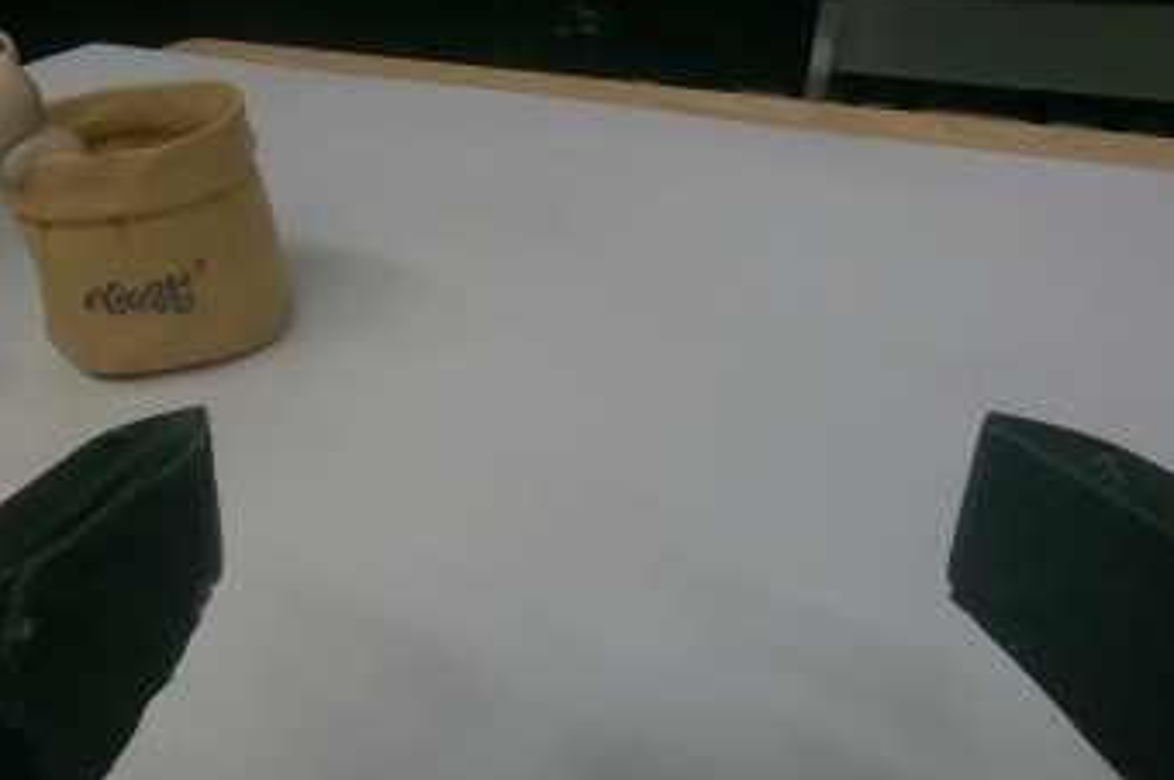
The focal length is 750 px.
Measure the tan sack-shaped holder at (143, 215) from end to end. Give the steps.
True span ≈ 9.8 cm
Endpoints: (109, 91), (176, 366)
Apparent span = √((176 - 109)² + (366 - 91)²) = 283 px
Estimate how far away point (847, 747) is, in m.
0.147
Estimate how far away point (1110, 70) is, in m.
1.384
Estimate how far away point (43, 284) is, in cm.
23.8
